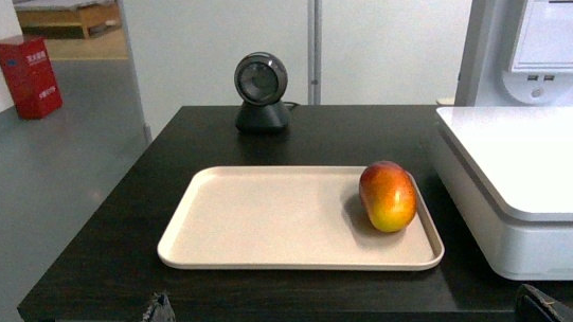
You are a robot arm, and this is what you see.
Is the mango located at (387, 197) located on the left relative to the gripper in this image?
[1] Yes
[2] No
Answer: 2
how far ahead along the gripper direction is the mango located at (387, 197)
[1] 493 mm
[2] 326 mm
Answer: 2
